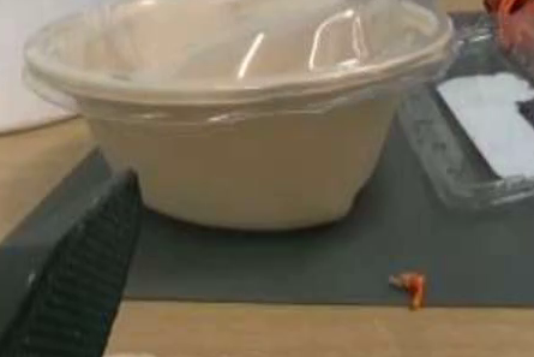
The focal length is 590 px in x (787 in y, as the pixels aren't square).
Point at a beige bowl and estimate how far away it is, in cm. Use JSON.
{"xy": [235, 97], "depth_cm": 20.5}
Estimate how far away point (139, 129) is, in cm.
22.9
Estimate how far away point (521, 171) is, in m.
0.282
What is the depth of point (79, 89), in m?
0.220
